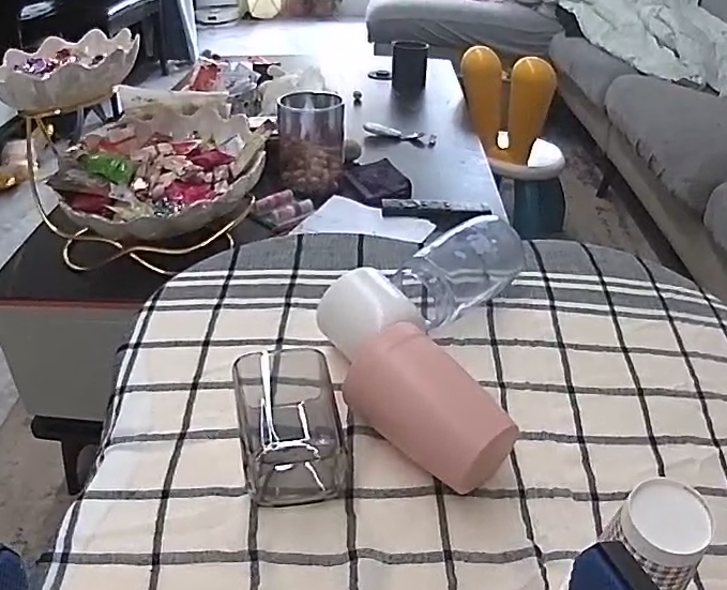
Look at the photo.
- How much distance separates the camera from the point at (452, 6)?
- around 2.52 m
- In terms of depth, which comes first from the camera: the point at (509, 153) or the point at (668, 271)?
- the point at (668, 271)
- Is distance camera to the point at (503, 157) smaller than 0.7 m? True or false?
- false
